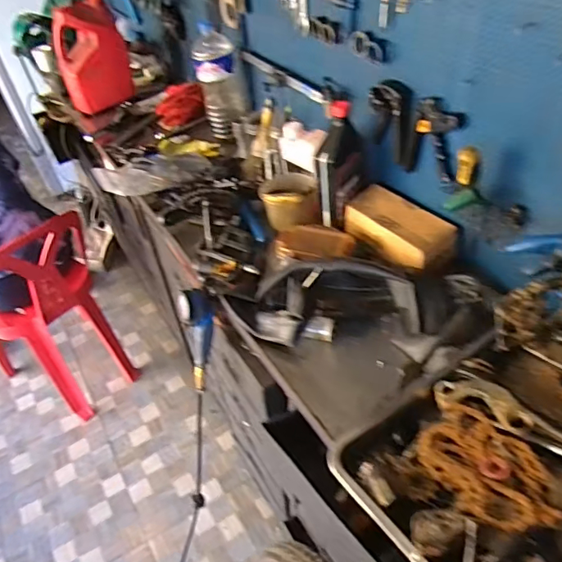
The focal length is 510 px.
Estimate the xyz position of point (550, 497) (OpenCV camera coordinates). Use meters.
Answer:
(0.293, 0.237, 0.560)

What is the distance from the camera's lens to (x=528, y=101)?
72.6 centimetres

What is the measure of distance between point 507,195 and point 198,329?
0.594m

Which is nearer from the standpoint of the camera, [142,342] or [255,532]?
[255,532]

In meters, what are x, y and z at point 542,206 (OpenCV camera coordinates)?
(0.391, -0.112, 0.779)

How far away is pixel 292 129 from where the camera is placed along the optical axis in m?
1.091

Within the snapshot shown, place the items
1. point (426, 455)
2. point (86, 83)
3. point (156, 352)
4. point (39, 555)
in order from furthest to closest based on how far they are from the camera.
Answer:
point (156, 352) → point (86, 83) → point (39, 555) → point (426, 455)

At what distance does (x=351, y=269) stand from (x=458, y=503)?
1.411ft

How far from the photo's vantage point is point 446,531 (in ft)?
1.751

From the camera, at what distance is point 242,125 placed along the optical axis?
4.312 feet

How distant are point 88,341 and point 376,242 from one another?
5.017 feet

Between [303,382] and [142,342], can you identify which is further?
[142,342]

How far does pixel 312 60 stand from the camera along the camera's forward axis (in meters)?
1.064

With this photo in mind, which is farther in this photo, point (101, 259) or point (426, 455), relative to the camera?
point (101, 259)

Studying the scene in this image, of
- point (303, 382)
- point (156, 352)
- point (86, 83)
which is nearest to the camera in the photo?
point (303, 382)

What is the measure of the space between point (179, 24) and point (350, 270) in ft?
3.731

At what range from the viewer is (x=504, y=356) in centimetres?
71.3

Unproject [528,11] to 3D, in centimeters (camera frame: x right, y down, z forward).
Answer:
(31.1, -33.9, 66.3)

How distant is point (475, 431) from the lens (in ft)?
2.074

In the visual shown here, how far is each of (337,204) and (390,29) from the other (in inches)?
12.60

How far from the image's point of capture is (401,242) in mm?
958

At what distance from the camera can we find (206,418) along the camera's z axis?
1.750 meters

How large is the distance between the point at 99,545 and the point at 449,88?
149.6 centimetres
